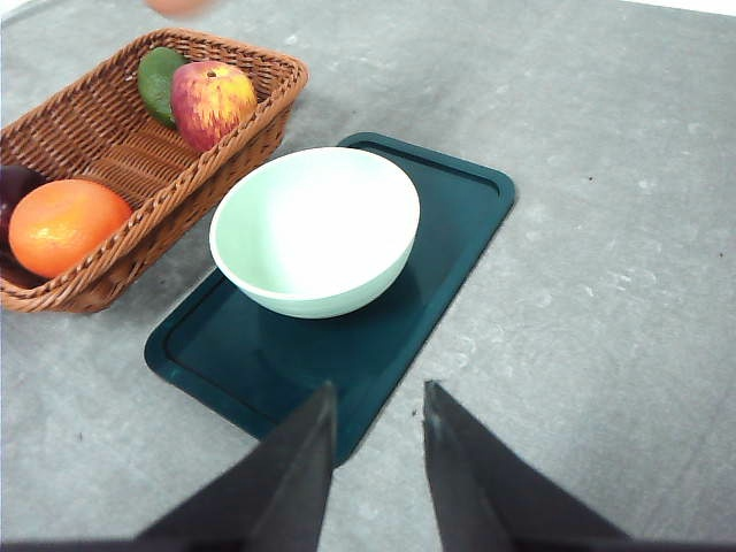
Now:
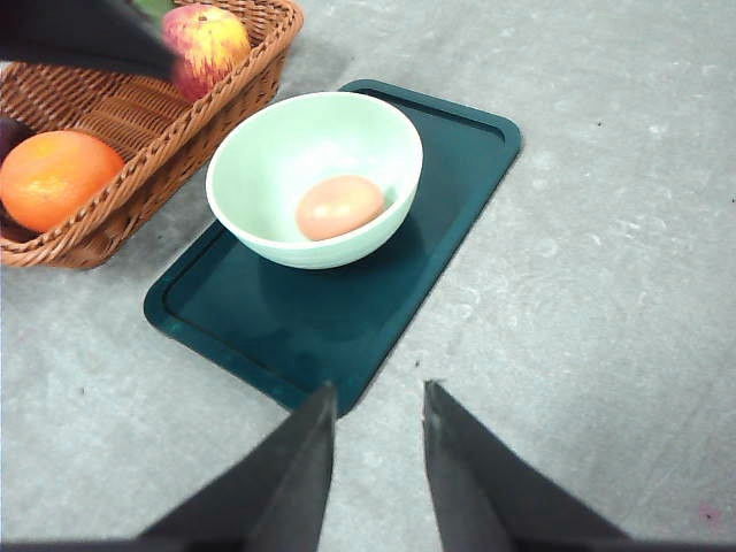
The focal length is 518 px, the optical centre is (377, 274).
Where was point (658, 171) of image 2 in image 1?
[647, 225]
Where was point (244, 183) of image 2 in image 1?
[247, 232]
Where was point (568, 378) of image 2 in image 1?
[563, 430]
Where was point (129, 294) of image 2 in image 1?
[130, 339]
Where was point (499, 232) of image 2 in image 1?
[494, 282]
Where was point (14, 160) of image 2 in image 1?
[25, 207]
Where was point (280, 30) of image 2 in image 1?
[285, 86]
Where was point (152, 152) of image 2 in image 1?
[159, 201]
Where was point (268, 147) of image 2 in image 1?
[271, 198]
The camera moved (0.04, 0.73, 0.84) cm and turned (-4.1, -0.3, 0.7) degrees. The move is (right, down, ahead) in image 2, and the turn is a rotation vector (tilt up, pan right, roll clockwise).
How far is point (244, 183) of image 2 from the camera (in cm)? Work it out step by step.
Match in image 1: (247, 232)
Lens distortion: small
Without the rotation = (247, 232) rotated by (4.1, 0.3, -0.7) degrees = (248, 196)
Parallax in y = 196 − 183 = 13 px
Pixels from centre = 196 − 274 = -78 px
Depth = (focal length × move down − pixels from centre × move ahead) / parallax = (518 × 0.73 − (-78) × 0.84) / 13 = (378.14 − (-65.52)) / 13 = 443.66 / 13 = 34.1 cm
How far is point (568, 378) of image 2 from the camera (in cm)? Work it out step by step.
Match in image 1: (563, 430)
Lens distortion: small
Without the rotation = (563, 430) rotated by (4.1, 0.3, -0.7) degrees = (564, 388)
Parallax in y = 388 − 378 = 10 px
Pixels from centre = 388 − 274 = 114 px
Depth = (focal length × move down − pixels from centre × move ahead) / parallax = (518 × 0.73 − 114 × 0.84) / 10 = (378.14 − 95.76) / 10 = 282.38 / 10 = 28.2 cm
